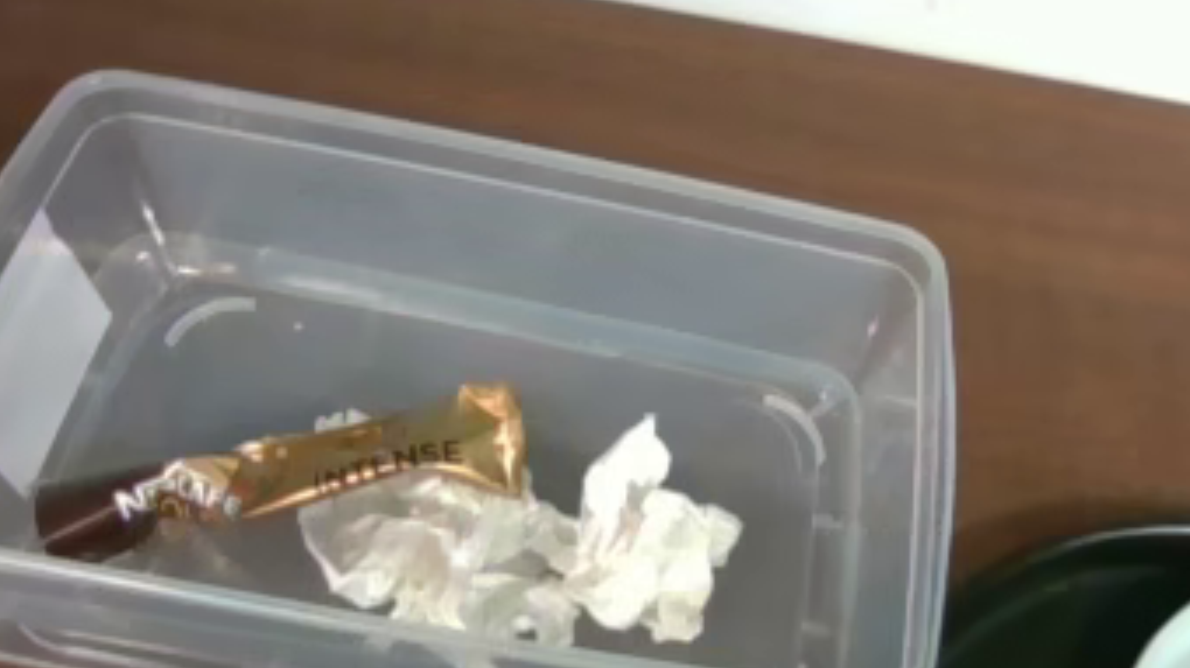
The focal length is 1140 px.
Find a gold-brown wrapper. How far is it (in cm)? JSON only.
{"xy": [460, 438], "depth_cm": 40.5}
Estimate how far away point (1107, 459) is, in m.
0.52
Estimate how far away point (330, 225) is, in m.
0.46
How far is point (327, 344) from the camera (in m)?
0.47
